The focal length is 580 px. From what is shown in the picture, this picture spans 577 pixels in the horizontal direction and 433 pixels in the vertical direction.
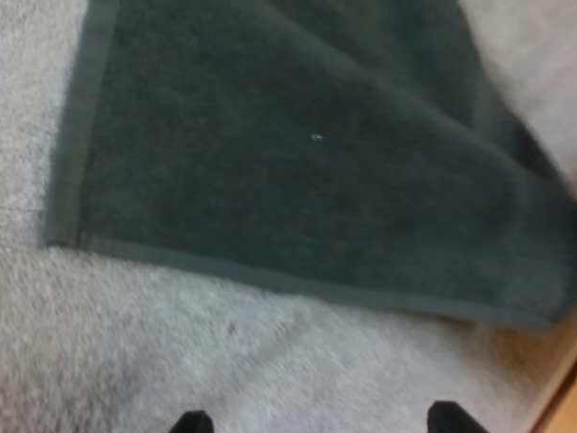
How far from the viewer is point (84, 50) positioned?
0.228 meters

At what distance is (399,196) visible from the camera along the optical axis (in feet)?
0.926

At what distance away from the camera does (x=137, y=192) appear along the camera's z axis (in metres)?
0.227

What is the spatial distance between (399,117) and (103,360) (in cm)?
17.6

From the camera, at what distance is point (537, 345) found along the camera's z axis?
32.7 cm

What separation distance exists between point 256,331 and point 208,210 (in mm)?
54

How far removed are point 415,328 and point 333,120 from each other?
0.112 m

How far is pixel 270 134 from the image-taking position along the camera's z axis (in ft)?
0.844

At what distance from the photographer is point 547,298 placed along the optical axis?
1.029 ft

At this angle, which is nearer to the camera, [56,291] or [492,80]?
[56,291]

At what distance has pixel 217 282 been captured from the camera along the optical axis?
0.235m

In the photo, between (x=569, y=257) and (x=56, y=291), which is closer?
(x=56, y=291)

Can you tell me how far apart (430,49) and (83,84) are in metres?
0.178

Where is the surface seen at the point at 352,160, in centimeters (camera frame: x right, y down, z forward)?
(3.0, -2.7, 27.4)

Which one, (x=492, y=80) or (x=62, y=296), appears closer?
(x=62, y=296)

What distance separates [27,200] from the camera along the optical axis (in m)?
0.206

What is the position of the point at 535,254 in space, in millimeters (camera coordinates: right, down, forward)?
(133, 21, 312)

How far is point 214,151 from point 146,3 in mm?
66

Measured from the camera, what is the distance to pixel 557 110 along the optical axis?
357 mm

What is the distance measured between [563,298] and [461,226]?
0.252 ft

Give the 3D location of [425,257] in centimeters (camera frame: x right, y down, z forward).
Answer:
(6.8, 2.0, 28.6)
